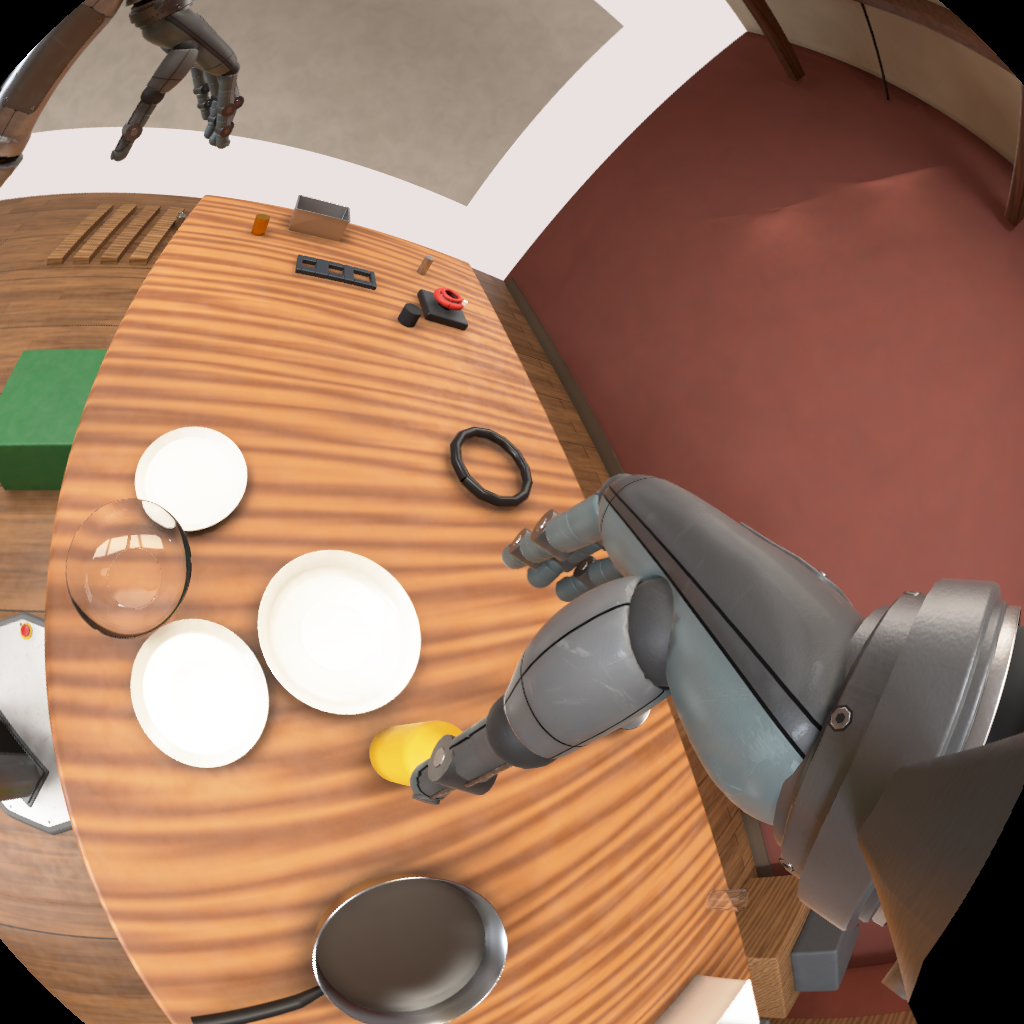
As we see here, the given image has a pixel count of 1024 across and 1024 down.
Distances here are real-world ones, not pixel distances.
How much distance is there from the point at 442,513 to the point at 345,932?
68.6 centimetres

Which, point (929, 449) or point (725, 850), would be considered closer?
point (929, 449)

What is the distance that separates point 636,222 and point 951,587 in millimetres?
3750

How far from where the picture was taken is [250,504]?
0.504 metres

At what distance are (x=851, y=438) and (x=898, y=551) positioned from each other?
2.265 feet

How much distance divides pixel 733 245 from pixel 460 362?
250.3cm

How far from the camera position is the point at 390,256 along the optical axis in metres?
1.112

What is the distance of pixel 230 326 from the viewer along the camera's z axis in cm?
61.4

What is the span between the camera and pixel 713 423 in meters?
2.365

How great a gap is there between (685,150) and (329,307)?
137.58 inches

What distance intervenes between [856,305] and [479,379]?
7.734ft

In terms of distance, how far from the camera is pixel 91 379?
0.801 meters

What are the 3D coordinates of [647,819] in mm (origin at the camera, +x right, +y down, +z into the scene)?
(269, 610, 603)

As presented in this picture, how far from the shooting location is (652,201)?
2.533 metres

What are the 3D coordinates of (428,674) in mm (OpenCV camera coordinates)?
(-122, 237, 545)

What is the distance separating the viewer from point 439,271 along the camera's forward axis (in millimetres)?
1243

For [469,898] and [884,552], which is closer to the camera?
[469,898]

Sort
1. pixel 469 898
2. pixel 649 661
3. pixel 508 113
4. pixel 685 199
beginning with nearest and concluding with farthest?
pixel 649 661 < pixel 469 898 < pixel 685 199 < pixel 508 113

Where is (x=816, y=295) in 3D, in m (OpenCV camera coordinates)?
(1.878, -1.335, 1.720)

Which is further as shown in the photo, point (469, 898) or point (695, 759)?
point (695, 759)

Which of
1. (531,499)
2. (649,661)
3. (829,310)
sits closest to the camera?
(649,661)

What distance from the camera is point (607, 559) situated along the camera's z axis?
8.46 inches

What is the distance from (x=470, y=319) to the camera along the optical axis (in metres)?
1.166
